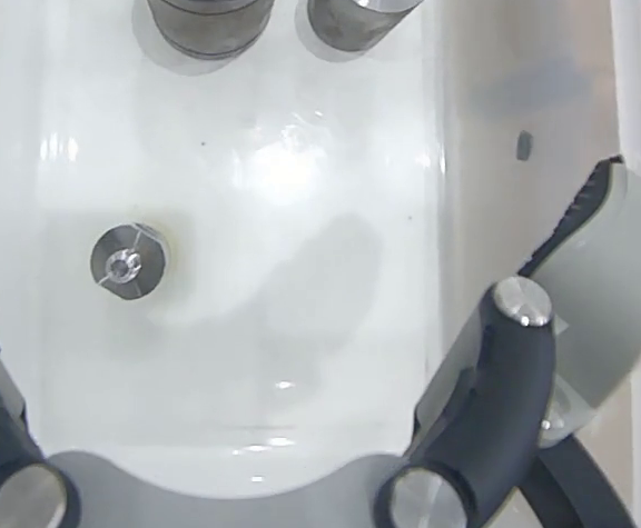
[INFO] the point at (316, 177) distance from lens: 22.5 cm
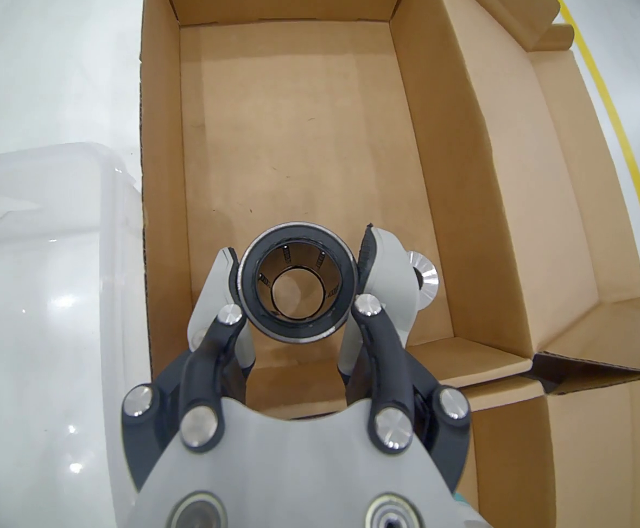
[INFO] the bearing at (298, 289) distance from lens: 20.4 cm
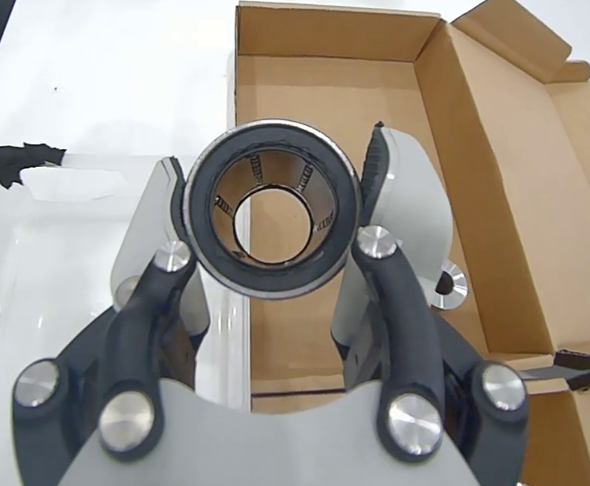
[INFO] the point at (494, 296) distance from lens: 32.5 cm
